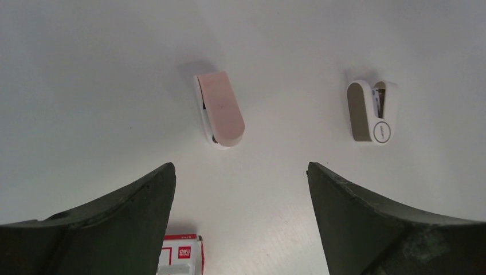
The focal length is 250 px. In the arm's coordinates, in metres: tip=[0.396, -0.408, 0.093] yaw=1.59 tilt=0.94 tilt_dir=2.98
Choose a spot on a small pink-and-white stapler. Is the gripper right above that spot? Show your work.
Small pink-and-white stapler: pixel (220, 109)
Going straight down, the gripper lands at: (221, 162)
Gap right in the image ≈ -0.008 m
Gap up in the image ≈ 0.041 m
Image right, in the arm's axes = (cos(yaw), sin(yaw)) = (cos(1.59), sin(1.59)) = (-0.019, 1.000)
Image up, in the arm's axes = (-sin(yaw), cos(yaw)) = (-1.000, -0.019)
Move = gap right × image right + gap up × image up = -0.008 × (-0.019, 1.000) + 0.041 × (-1.000, -0.019) = (-0.041, -0.009) m
New position = tip + move = (0.396, -0.408) + (-0.041, -0.009) = (0.355, -0.417) m
Distance to move = √((-0.041)² + (-0.009)²) = 0.042 m
Lined up (within 0.02 m)? 0.042 ≥ 0.02, so no
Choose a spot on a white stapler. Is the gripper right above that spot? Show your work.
White stapler: pixel (372, 112)
Going straight down, the gripper lands at: (221, 162)
Gap right in the image ≈ 0.137 m
Gap up in the image ≈ 0.045 m
Image right, in the arm's axes = (cos(yaw), sin(yaw)) = (cos(1.59), sin(1.59)) = (-0.019, 1.000)
Image up, in the arm's axes = (-sin(yaw), cos(yaw)) = (-1.000, -0.019)
Move = gap right × image right + gap up × image up = 0.137 × (-0.019, 1.000) + 0.045 × (-1.000, -0.019) = (-0.048, 0.136) m
New position = tip + move = (0.396, -0.408) + (-0.048, 0.136) = (0.348, -0.272) m
Distance to move = √((-0.048)² + 0.136²) = 0.144 m
Lined up (within 0.02 m)? 0.144 ≥ 0.02, so no
